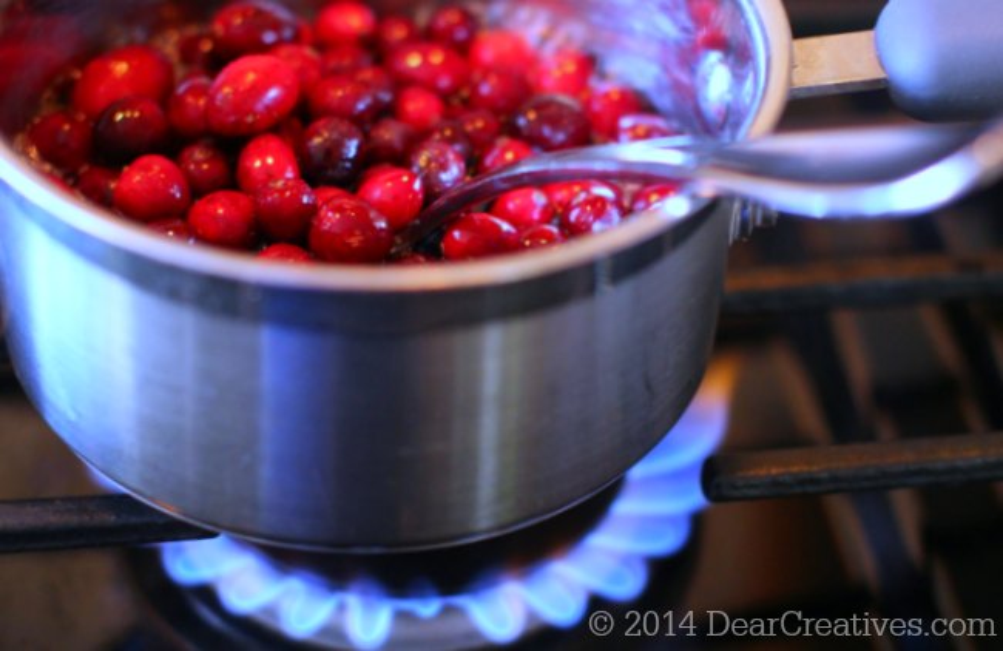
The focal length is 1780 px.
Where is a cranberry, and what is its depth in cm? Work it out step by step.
Position in the image: (122, 79)
Endpoints: (73, 94), (170, 64)
Size in the image = √((170 - 73)² + (94 - 64)²) = 102 px
True size ≈ 2.0 cm
Depth = focal length × true size / size in the image = 1780 × 2.0 / 102 = 34.9 cm
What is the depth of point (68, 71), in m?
0.36
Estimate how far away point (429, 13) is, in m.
0.39
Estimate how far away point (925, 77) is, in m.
0.30
